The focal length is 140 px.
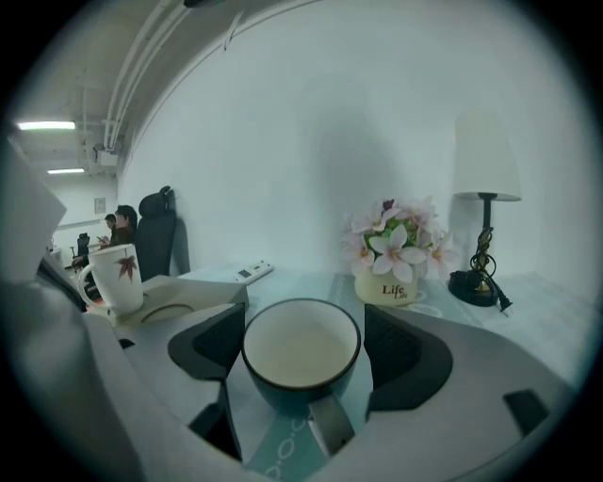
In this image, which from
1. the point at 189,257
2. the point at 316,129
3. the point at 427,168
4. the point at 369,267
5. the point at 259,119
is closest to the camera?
the point at 369,267

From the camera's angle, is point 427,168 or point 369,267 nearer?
point 369,267

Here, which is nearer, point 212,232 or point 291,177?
point 291,177

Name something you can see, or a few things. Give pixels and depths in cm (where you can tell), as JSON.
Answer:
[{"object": "white remote", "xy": [253, 274], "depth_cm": 36.1}, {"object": "dark teal cup", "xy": [302, 344]}]

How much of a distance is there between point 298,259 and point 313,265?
48 mm

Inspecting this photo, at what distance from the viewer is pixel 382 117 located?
264 mm

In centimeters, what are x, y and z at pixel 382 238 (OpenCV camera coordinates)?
(10.4, -0.1, 17.2)

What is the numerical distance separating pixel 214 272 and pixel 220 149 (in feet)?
1.520

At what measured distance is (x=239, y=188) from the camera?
0.451 metres

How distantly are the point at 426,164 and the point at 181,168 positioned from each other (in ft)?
3.345

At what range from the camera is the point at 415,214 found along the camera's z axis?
0.182 m

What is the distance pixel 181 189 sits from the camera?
1.959 ft

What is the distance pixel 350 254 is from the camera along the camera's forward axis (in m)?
0.235

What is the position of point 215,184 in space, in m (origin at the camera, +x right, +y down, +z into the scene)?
(-0.349, -0.216, 0.493)

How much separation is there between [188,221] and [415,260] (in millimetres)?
852

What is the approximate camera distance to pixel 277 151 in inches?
14.96

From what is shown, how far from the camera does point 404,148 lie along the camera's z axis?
0.265 metres

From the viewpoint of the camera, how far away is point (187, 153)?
542mm
